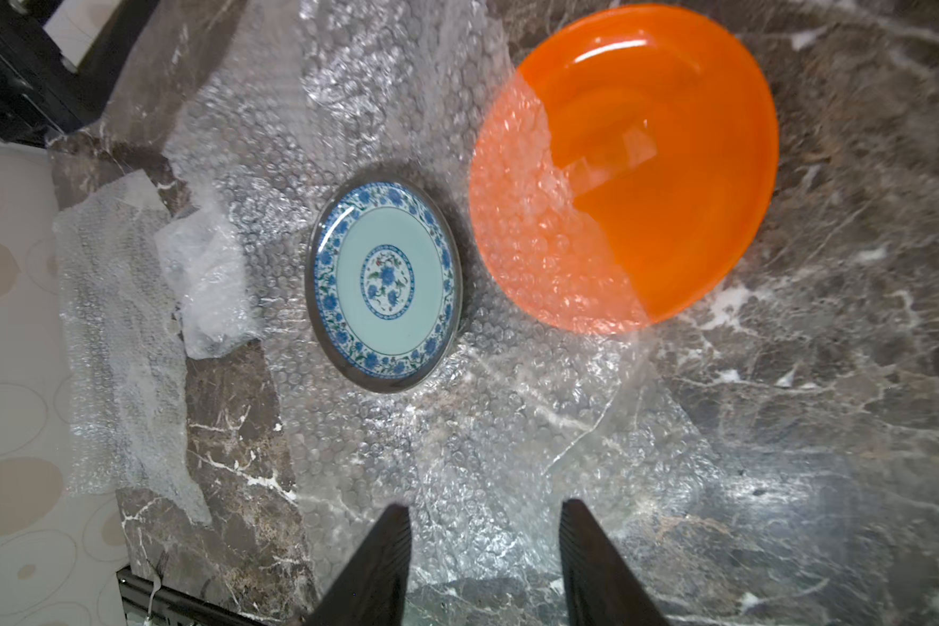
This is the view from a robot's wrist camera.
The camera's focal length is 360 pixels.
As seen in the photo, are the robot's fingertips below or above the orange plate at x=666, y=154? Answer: In the photo, the robot's fingertips are below the orange plate at x=666, y=154.
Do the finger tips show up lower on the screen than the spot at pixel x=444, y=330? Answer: Yes.
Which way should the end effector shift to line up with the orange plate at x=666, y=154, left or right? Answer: I'm going with right.
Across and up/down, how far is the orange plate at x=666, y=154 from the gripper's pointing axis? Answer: Move the gripper 90 mm right and 75 mm up.
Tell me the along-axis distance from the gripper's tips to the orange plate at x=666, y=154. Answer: Around 133 mm forward.
